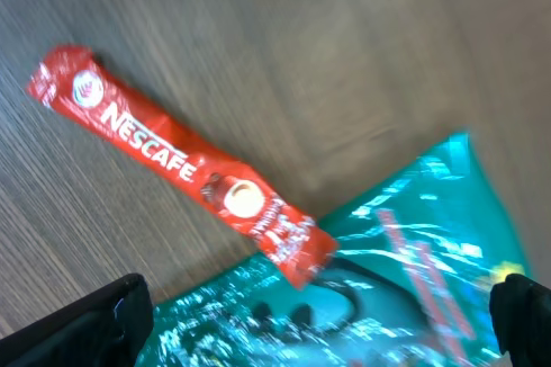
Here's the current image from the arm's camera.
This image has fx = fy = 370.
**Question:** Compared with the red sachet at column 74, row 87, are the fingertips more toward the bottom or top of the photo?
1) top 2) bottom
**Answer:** 2) bottom

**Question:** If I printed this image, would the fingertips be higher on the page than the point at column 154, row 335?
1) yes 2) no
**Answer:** 1) yes

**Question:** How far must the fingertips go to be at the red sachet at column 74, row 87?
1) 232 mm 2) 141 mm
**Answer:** 2) 141 mm

